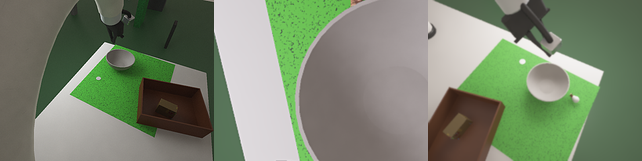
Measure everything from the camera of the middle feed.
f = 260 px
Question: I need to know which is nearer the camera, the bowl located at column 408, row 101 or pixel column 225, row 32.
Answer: the bowl located at column 408, row 101

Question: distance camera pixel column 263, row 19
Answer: approx. 27.0 centimetres

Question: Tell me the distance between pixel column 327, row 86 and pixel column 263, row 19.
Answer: approx. 10.8 centimetres

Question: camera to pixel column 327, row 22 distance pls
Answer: approx. 24.6 centimetres

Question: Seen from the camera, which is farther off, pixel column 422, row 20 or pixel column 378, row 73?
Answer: pixel column 378, row 73

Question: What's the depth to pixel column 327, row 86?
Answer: approx. 21.8 centimetres

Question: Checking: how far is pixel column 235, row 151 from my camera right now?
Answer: approx. 102.9 centimetres

